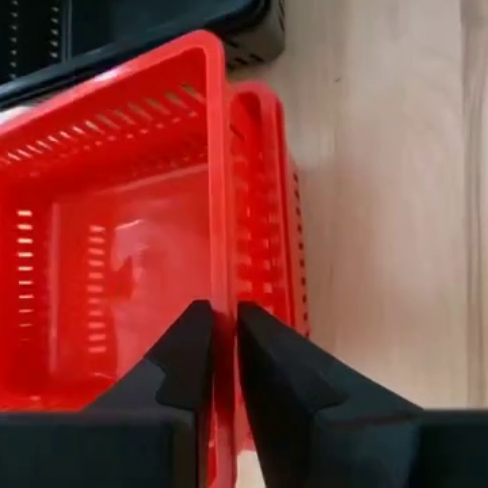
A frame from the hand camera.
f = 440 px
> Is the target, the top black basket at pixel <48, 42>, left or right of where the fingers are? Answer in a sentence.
To grasp the top black basket at pixel <48, 42>, the jaws have to slide left.
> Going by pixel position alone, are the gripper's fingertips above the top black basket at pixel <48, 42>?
No.
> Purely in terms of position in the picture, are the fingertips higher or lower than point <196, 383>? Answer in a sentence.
In the picture, the fingertips appear higher than point <196, 383>.
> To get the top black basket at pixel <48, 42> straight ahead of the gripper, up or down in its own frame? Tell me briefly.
The gripper should go up.
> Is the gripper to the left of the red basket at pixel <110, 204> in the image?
no
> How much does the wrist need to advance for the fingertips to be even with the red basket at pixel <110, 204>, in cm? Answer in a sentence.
For the fingertips to be even with the red basket at pixel <110, 204>, the arm must advance 10.2 cm.
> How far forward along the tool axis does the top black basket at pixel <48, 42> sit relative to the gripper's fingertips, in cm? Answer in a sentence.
Along the gripper's pointing direction, the top black basket at pixel <48, 42> lies ahead of the fingertips by 17.9 cm.
